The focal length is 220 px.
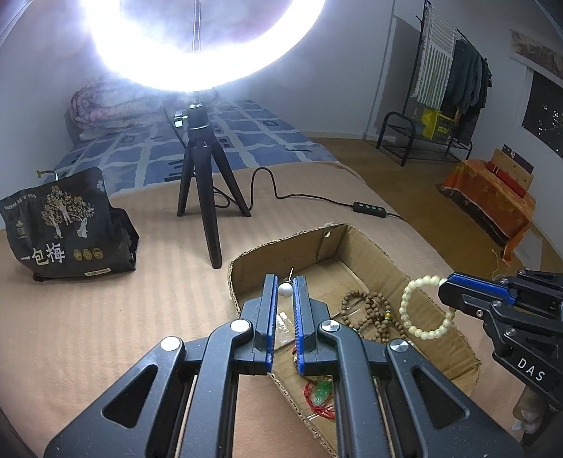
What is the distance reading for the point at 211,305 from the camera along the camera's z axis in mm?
242

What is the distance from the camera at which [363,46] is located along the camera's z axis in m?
1.269

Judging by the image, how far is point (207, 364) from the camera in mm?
59

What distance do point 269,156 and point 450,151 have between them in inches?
121.19

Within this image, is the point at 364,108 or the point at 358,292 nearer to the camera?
the point at 358,292

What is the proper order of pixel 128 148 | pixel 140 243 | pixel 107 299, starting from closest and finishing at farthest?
pixel 107 299 < pixel 140 243 < pixel 128 148

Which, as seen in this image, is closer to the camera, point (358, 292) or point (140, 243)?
point (358, 292)

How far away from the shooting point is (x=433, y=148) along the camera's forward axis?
213.2 cm

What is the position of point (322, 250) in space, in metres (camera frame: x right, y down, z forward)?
(0.054, 0.028, 0.288)

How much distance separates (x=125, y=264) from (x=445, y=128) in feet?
7.946

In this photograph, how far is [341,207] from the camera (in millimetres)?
422

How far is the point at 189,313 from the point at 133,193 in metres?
0.302

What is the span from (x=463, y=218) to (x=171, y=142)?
1.636 meters

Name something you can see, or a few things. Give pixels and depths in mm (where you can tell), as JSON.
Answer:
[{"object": "small white pearl earring", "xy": [284, 289], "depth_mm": 125}, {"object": "open cardboard box", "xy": [359, 242], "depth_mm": 271}, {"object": "black printed bag", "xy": [60, 228]}, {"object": "black tripod", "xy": [207, 198], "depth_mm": 261}, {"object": "brown wooden bead string", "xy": [367, 312]}]

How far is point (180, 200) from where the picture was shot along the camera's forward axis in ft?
1.095

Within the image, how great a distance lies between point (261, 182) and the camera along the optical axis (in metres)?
0.455

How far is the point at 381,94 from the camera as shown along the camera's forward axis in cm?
164.1

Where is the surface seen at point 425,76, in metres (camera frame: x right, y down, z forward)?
(1.132, -1.192, 1.184)
